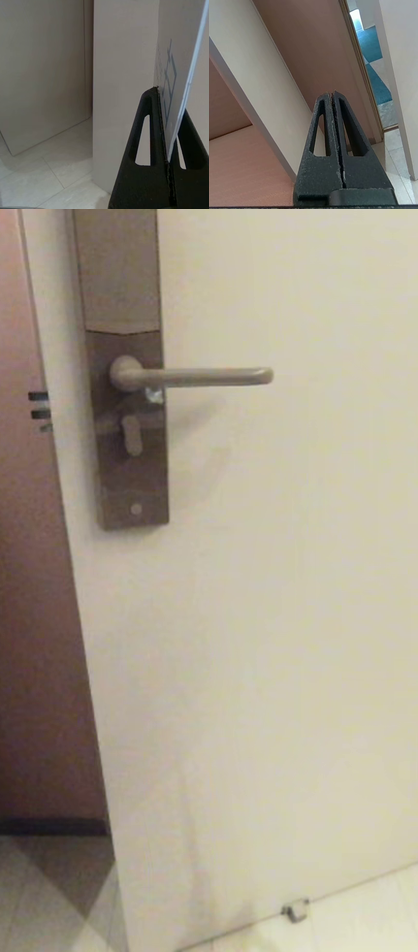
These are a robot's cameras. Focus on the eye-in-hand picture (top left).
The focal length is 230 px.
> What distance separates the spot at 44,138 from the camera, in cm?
117.2 centimetres
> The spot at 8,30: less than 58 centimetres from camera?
no
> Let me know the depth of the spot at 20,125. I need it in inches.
40.9 inches
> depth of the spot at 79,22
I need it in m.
0.947 metres
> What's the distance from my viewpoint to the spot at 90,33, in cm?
101.0 centimetres
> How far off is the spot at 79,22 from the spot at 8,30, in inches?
10.8 inches
